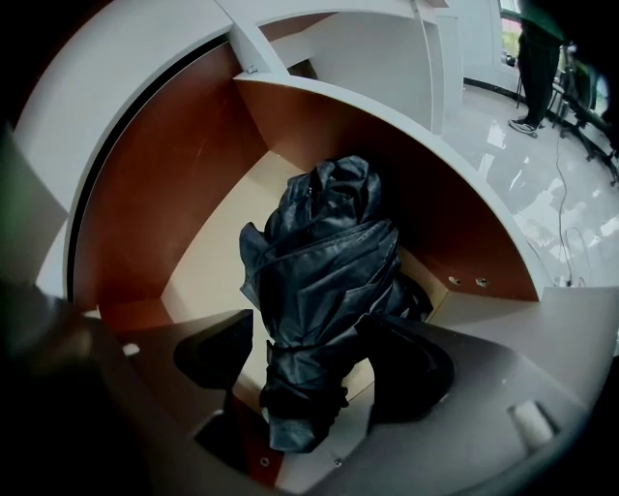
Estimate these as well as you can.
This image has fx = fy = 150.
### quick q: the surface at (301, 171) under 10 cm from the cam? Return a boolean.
False

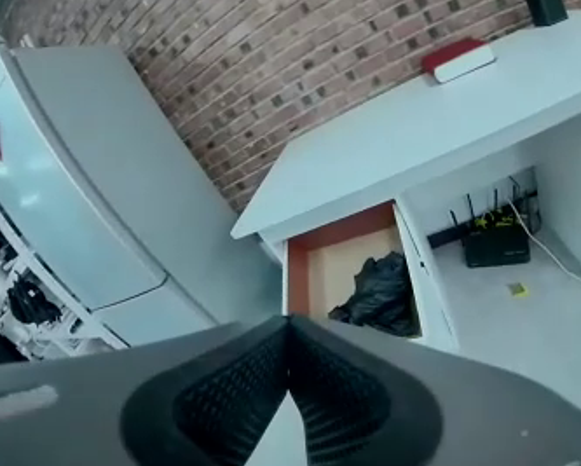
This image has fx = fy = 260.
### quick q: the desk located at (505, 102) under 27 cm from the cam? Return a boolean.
False

